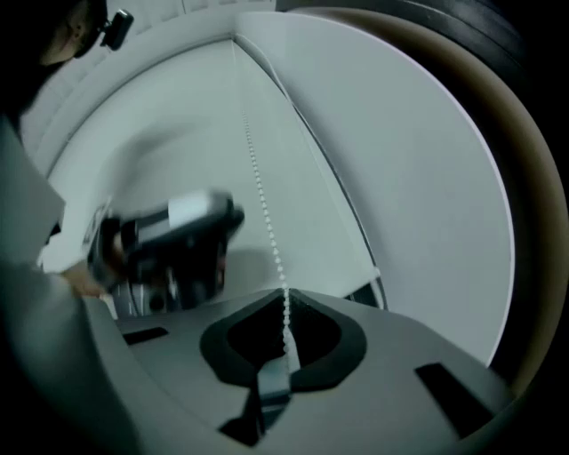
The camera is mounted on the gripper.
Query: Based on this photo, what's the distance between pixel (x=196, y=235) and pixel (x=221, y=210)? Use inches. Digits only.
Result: 1.1
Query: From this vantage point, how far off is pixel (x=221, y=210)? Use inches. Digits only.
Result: 3.8
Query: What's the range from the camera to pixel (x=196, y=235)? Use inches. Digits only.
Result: 3.6
